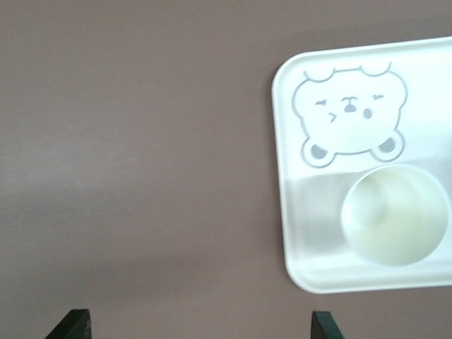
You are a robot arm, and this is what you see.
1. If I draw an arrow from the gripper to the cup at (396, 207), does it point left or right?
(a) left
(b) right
b
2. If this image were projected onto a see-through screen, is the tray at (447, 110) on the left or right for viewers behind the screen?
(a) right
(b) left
b
